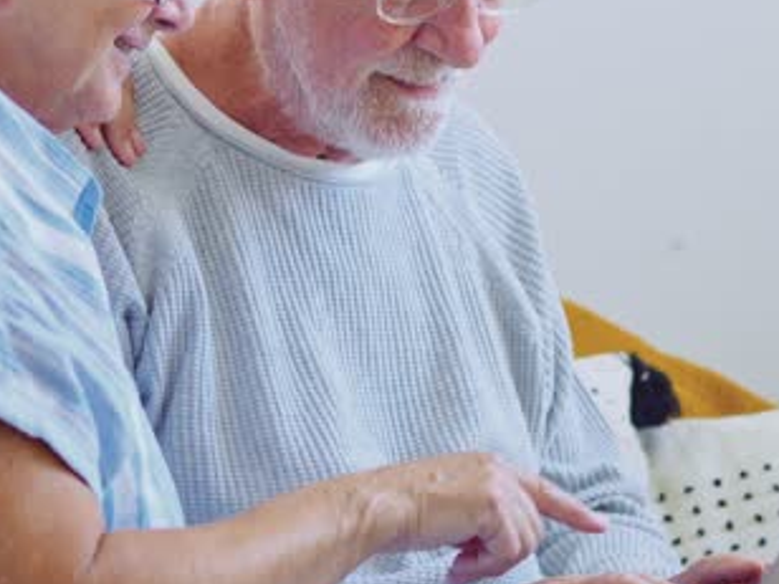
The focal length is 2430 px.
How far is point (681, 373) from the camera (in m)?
2.309
